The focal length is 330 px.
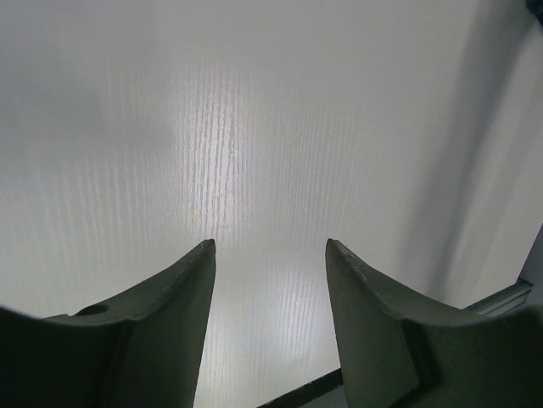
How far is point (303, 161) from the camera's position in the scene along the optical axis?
0.255 metres

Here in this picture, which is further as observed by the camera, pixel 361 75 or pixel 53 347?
pixel 361 75

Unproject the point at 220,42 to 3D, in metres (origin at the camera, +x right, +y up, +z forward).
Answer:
(-0.032, 0.093, 0.191)

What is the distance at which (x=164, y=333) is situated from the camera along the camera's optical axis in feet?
0.260

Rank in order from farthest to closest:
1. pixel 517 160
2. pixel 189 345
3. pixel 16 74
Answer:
pixel 517 160 → pixel 16 74 → pixel 189 345

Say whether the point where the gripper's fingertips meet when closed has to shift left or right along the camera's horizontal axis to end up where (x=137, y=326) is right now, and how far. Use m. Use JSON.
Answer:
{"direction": "left", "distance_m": 0.025}

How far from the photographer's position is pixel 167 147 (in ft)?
0.655

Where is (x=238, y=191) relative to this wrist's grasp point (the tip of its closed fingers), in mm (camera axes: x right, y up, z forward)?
(-25, 27, 87)

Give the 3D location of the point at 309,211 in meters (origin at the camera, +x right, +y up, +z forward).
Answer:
(0.028, -0.006, 0.278)

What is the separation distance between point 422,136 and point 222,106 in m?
0.206

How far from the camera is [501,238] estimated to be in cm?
51.1

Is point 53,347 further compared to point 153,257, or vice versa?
point 153,257

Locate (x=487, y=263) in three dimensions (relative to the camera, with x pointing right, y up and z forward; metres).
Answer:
(0.337, -0.094, 0.521)

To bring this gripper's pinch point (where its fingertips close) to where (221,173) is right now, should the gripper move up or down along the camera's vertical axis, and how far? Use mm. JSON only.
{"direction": "up", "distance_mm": 38}

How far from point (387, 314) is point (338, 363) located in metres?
0.382

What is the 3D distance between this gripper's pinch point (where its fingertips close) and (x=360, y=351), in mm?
67

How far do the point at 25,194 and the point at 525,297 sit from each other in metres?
0.858

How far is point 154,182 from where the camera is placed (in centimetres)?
20.3

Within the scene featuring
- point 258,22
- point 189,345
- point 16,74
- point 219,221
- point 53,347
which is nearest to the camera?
point 53,347

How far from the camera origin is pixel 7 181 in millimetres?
166

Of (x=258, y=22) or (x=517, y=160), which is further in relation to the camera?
(x=517, y=160)

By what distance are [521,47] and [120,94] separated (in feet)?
1.302

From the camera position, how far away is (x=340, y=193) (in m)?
0.289

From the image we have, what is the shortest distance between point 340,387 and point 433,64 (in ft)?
1.282

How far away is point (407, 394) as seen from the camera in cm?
6.6

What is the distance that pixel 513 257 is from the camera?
0.566 meters
